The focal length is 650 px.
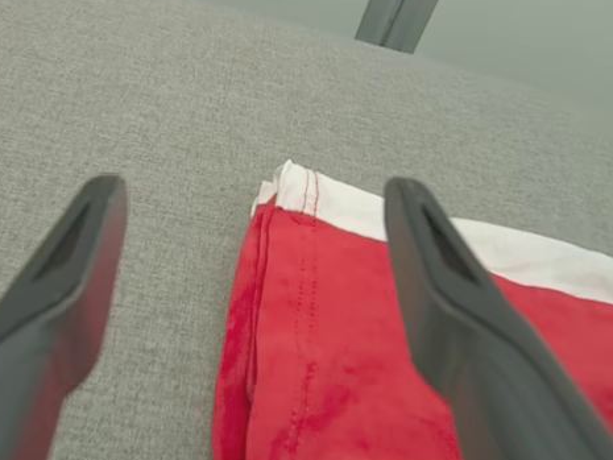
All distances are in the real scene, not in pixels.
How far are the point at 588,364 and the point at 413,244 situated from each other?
0.551 feet

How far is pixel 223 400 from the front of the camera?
0.196 m

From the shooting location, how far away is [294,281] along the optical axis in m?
0.225

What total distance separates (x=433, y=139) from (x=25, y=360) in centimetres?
30.8

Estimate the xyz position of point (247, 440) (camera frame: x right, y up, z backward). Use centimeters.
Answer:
(-1.7, -5.8, -18.2)

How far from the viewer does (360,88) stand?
0.382m

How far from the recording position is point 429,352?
0.087 metres

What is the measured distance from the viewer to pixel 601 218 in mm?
347

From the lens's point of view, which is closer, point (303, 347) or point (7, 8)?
point (303, 347)

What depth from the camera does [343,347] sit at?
214 mm

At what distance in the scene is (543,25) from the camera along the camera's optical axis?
29.93 inches

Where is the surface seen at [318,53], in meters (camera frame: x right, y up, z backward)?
(0.008, 0.114, -0.409)

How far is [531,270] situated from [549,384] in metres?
0.206

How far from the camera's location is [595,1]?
74.4 centimetres

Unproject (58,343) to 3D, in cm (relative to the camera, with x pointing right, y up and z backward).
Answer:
(-2.9, -1.4, -7.5)

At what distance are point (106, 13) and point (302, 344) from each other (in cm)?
25.3

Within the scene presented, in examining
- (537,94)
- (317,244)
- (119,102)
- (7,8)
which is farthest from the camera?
(537,94)

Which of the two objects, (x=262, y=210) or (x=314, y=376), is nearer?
(x=314, y=376)

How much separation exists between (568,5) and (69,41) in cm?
62.0

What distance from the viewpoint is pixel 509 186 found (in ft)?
1.124

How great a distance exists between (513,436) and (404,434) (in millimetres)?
135

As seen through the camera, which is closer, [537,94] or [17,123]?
[17,123]

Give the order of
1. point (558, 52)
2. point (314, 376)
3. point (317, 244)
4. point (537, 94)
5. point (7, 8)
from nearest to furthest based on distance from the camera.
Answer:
point (314, 376), point (317, 244), point (7, 8), point (537, 94), point (558, 52)
